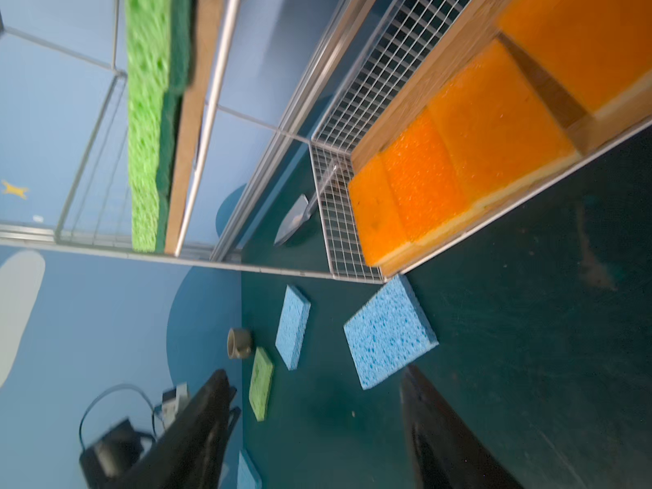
what's the gap in depth from the spot at (469,358) to the spot at (305,403)
Roughly is fine. Write numbers in words.
Two hundred twenty-six millimetres.

What distance is the spot at (329,413) from the camera at? Roughly is fine. Write numbers in words.
Four hundred twenty-seven millimetres.

How far is the spot at (35,107) beyond the spot at (529,330) as seen from the camera? Roughly is fine. Write numbers in words.
One hundred eighty-five millimetres.

Tell me the distance between the camera and the spot at (7,60). Roughly is fine. Write numbers in words.
Three hundred forty-three millimetres.

Find the distance between the spot at (329,413) and the spot at (371,294). Roughly is fine. Write numbers in words.
One hundred eighty-eight millimetres.

What depth does the camera see the spot at (371,294) at? Roughly is fine. Write numbers in words.
Three hundred seventy-six millimetres.

Kindly provide the distance between the spot at (529,330) and the spot at (469,358). Roughly is fine. Write numbers in words.
Fifty-seven millimetres.

